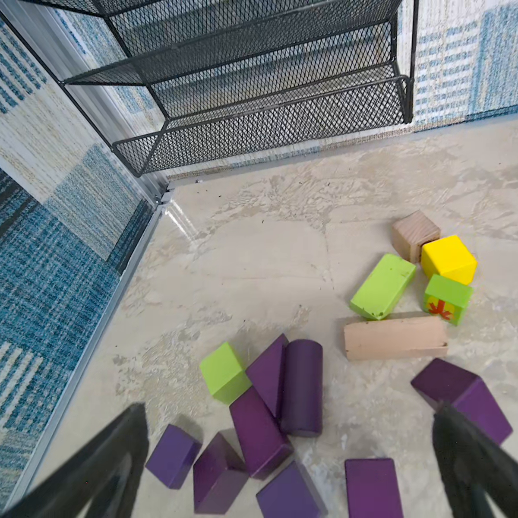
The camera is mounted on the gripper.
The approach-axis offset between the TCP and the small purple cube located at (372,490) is 2.7 cm.
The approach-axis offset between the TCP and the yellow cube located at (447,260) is 14.3 cm.
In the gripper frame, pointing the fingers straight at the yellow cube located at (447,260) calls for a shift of 12.6 cm to the right and 2.3 cm down.
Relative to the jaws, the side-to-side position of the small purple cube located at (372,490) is 4.6 cm to the right.
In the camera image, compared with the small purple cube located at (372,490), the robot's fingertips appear higher.
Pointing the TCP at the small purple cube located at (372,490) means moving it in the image down.
